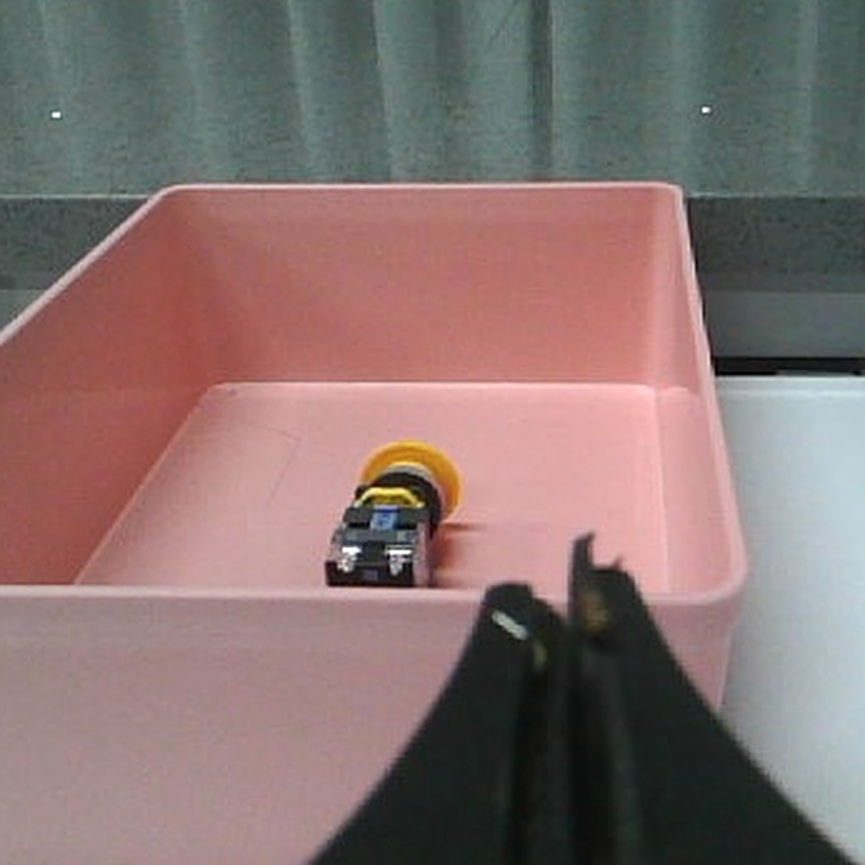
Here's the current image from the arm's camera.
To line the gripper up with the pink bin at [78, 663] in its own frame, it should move 0.113 m to the left and 0.105 m down.
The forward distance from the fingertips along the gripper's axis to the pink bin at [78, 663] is 0.149 m.
